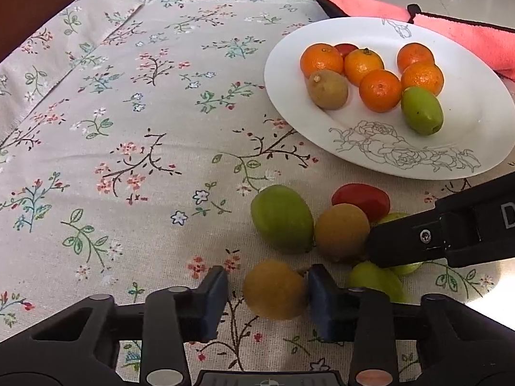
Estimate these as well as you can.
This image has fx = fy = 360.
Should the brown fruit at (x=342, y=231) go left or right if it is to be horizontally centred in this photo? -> Left.
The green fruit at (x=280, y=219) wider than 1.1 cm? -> Yep.
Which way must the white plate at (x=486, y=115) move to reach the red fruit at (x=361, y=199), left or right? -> Left.
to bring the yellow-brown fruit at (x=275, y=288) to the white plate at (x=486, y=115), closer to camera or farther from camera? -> Farther.
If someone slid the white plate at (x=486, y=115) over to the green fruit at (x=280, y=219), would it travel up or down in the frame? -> Down.
